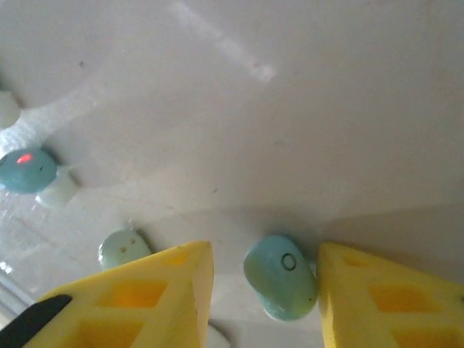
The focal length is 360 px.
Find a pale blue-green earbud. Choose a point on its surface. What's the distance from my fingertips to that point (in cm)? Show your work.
Where the fingertips would meet: pixel (265, 258), depth: about 9.4 cm
Pale blue-green earbud: pixel (278, 273), depth: about 8.7 cm
Ahead = object depth - fingertip depth = 8.7 - 9.4 = -0.7 cm
Right of the fingertips: about 0.3 cm
Down from the fingertips: about 0.1 cm
Total distance = sqrt(ahead^2 + right^2 + down^2) = sqrt((-0.7)^2 + 0.3^2 + 0.1^2) = 0.8 cm
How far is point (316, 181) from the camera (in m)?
0.08
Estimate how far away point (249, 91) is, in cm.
7.8
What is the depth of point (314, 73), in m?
0.07
